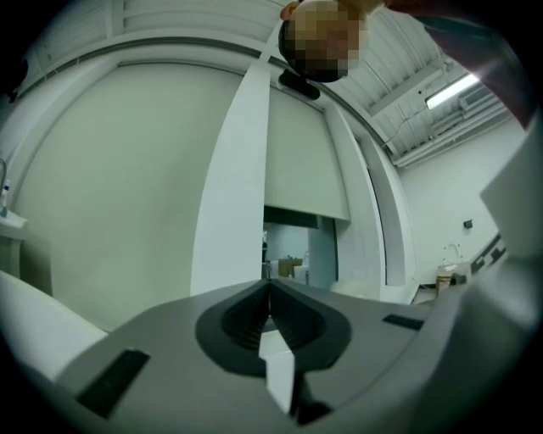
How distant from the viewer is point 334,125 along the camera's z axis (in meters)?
1.093

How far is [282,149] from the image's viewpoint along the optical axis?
2.526ft

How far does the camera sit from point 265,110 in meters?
0.578

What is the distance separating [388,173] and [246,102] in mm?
1850

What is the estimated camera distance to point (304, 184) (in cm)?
79.5

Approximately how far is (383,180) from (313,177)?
4.220 ft

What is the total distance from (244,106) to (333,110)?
124.2 cm

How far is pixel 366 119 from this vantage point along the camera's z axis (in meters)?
1.350

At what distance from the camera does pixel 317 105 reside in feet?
3.649

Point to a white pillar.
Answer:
(228, 186)

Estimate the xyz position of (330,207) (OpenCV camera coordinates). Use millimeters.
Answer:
(423, -72, 881)

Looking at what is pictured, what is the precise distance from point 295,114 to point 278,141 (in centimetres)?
42.1

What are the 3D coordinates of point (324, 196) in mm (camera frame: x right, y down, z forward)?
(365, -147, 851)

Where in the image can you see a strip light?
[455, 86]

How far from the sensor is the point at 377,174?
55.22 inches

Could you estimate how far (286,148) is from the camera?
781 mm
